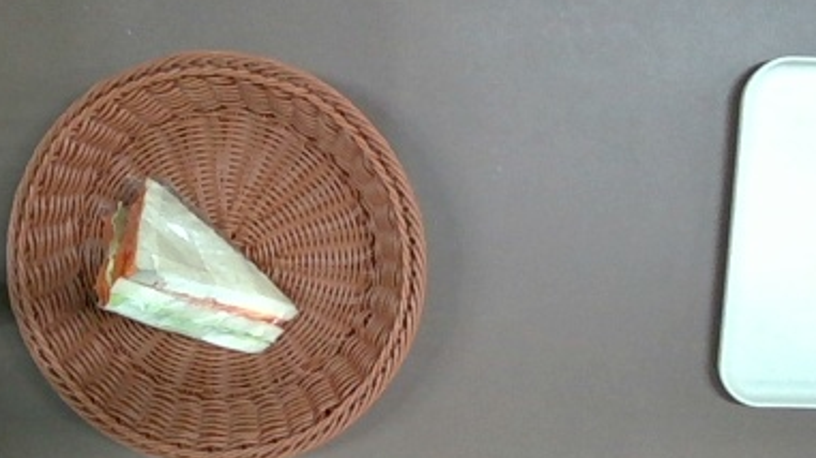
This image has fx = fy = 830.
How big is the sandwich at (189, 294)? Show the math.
Real size ~ 13.5 cm
Edges: (112, 228), (257, 352)
Size in pixels = sqrt((257 - 112)**2 + (352 - 228)**2) = 191 px
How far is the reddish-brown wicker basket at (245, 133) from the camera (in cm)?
57.5
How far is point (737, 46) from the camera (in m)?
0.609
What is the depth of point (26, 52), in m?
0.611
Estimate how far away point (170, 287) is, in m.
0.516
